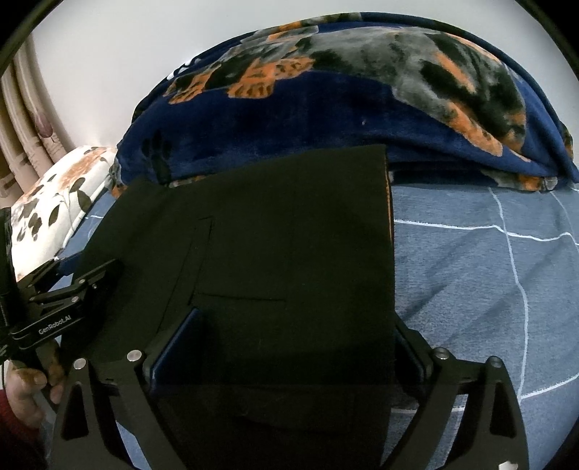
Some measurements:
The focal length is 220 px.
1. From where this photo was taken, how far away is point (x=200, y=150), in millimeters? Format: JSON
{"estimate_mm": 184}
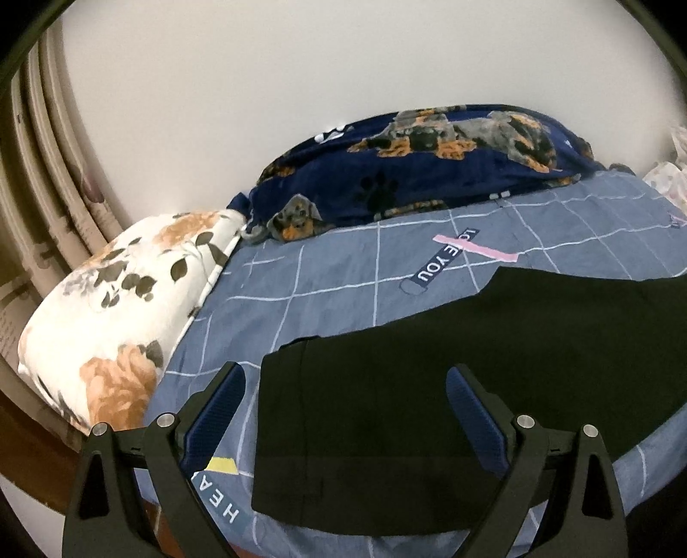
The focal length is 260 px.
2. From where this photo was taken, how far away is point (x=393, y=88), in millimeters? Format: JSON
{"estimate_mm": 442}
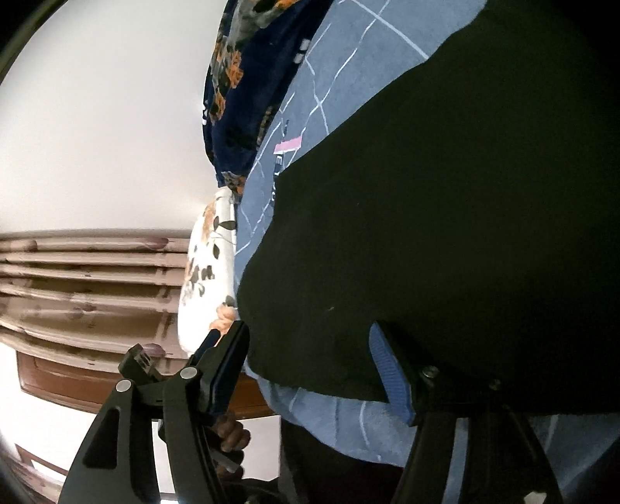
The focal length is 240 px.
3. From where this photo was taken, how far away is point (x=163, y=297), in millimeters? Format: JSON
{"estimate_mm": 958}
